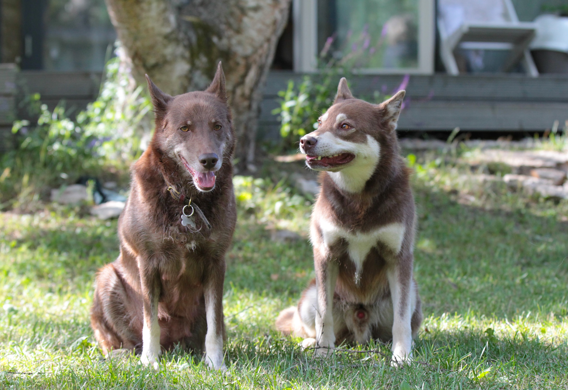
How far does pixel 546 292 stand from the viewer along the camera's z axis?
992cm

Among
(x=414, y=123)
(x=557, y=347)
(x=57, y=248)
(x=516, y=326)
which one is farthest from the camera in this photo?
(x=414, y=123)

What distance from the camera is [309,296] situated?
7539 millimetres

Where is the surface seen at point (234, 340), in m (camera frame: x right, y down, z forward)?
(-0.36, 1.05, 7.62)

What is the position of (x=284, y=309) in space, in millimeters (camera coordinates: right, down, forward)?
(8, 997, 9219)

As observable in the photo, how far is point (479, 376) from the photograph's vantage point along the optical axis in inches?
223

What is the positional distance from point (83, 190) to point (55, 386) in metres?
8.49

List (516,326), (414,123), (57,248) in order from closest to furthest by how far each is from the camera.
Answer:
(516,326) < (57,248) < (414,123)

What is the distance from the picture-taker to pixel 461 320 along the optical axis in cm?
836

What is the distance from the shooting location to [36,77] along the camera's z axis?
16.6m

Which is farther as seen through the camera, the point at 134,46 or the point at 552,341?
the point at 134,46

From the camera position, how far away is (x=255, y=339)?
25.1 ft

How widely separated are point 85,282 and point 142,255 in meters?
4.19

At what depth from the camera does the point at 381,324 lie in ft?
24.4

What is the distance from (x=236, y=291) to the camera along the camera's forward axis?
10016 millimetres

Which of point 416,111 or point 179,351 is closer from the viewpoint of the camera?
point 179,351

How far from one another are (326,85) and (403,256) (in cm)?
874

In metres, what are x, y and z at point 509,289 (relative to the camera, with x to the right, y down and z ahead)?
(2.18, 0.91, 10.18)

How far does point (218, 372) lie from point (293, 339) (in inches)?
69.2

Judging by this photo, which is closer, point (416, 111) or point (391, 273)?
point (391, 273)

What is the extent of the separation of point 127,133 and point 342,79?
741 centimetres

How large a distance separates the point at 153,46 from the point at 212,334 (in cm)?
729

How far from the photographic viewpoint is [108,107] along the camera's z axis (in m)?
15.3
